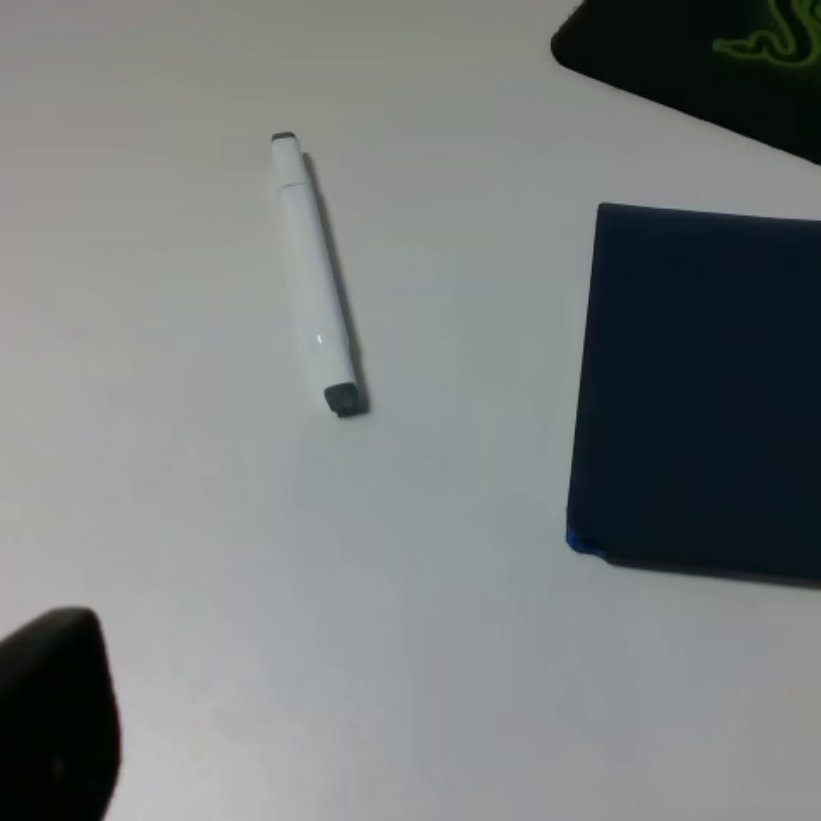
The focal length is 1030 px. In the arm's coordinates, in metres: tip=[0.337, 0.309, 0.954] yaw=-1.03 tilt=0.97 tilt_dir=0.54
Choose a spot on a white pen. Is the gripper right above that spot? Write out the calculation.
White pen: pixel (318, 276)
Spot straight below the gripper: below the picture
Offset right in the picture ≈ -0.078 m
Offset up in the picture ≈ 0.238 m
Picture right, in the arm's axes = (cos(yaw), sin(yaw)) = (cos(-1.03), sin(-1.03)) = (0.515, -0.857)
Picture up, in the arm's axes = (-sin(yaw), cos(yaw)) = (0.857, 0.515)
Move = offset right * picture right + offset up * picture up = -0.078 * (0.515, -0.857) + 0.238 * (0.857, 0.515) = (0.164, 0.189) m
Goal = tip + move = (0.337, 0.309) + (0.164, 0.189) = (0.501, 0.498) m
Length of the move = sqrt(0.164^2 + 0.189^2) = 0.250 m
Lined up (within 0.02 m)? 0.250 >= 0.02, so no
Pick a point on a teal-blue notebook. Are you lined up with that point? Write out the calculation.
Teal-blue notebook: pixel (803, 394)
Spot straight below the gripper: below the picture
Offset right in the picture ≈ 0.113 m
Offset up in the picture ≈ 0.180 m
Picture right, in the arm's axes = (cos(yaw), sin(yaw)) = (cos(-1.03), sin(-1.03)) = (0.515, -0.857)
Picture up, in the arm's axes = (-sin(yaw), cos(yaw)) = (0.857, 0.515)
Move = offset right * picture right + offset up * picture up = 0.113 * (0.515, -0.857) + 0.180 * (0.857, 0.515) = (0.212, -0.004) m
Goal = tip + move = (0.337, 0.309) + (0.212, -0.004) = (0.549, 0.305) m
Length of the move = sqrt(0.212^2 + (-0.004)^2) = 0.212 m
Lined up (within 0.02 m)? 0.212 >= 0.02, so no
